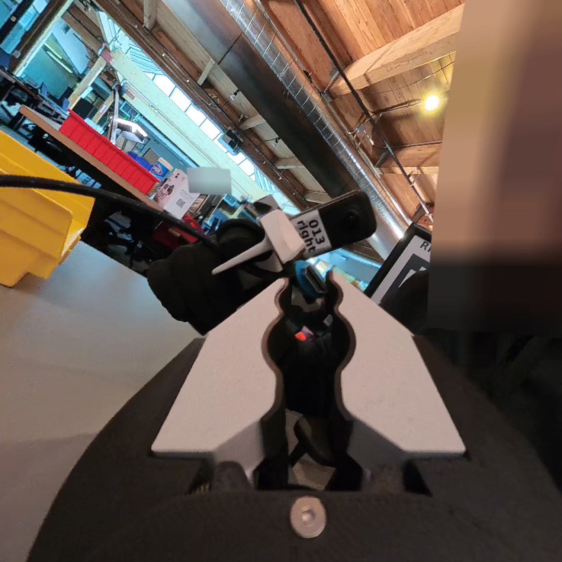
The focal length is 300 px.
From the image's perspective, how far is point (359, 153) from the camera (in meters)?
4.150

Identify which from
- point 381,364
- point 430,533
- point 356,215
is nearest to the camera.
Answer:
point 430,533

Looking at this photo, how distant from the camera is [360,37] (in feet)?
11.309

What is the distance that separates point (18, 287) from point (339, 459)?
39.8 centimetres

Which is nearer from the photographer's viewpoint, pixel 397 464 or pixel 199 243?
pixel 397 464

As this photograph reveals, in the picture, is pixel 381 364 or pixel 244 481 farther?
pixel 381 364

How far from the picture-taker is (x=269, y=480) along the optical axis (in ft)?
0.978

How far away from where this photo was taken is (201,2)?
3575mm

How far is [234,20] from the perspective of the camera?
3691 mm

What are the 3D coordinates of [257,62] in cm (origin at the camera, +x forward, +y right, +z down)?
(387.0, -22.0, -253.2)

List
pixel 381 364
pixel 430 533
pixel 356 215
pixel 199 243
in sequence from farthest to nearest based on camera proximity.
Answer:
pixel 356 215 → pixel 199 243 → pixel 381 364 → pixel 430 533

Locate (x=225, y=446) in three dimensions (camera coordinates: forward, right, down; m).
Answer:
(0.062, -0.011, 0.036)

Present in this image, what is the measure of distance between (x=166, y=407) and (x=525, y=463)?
7.9 centimetres

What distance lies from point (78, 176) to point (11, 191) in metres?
3.081

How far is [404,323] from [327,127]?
13.274ft

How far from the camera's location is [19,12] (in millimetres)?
2800

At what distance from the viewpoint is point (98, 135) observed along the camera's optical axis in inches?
59.53

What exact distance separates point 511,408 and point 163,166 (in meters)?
1.986

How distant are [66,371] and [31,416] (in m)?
0.064

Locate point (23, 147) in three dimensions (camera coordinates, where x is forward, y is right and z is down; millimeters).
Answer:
(461, -338, -172)

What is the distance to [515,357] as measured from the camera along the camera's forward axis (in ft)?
0.862

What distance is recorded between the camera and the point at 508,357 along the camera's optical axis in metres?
0.269
